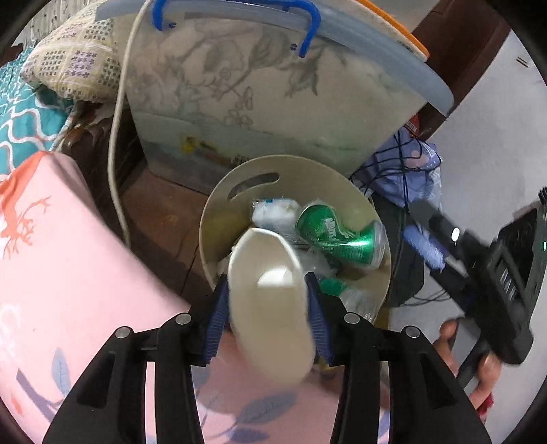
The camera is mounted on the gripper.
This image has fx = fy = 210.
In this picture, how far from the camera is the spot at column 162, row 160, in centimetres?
35.1
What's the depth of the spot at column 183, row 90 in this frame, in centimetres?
20.2
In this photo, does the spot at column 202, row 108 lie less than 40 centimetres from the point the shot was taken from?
Yes
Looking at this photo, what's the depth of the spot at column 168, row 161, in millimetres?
347
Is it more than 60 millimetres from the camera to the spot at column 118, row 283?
Yes
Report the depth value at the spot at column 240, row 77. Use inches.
7.0
